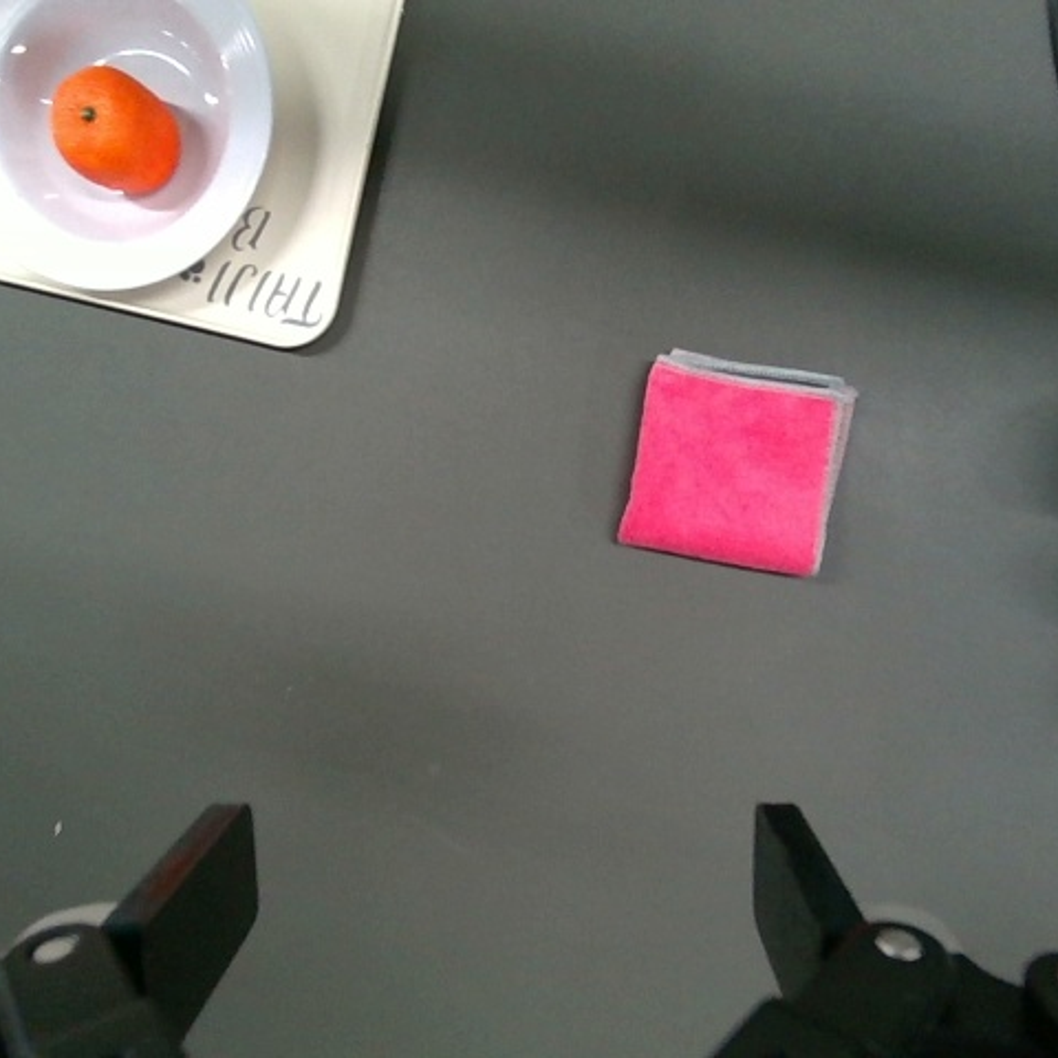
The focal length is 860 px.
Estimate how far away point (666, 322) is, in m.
0.530
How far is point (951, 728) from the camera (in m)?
0.528
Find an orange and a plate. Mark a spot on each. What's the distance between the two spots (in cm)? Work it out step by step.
Orange: pixel (115, 131), depth ~ 50.5 cm
Plate: pixel (210, 203), depth ~ 55.4 cm
Gap in the image plane ~ 4.6 cm
Depth gap = 55.4 - 50.5 = 4.9 cm
Straight-line distance = sqrt(gap in the image plane**2 + depth gap**2) = sqrt(4.6**2 + 4.9**2) = 6.7 cm
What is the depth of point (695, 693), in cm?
54.4
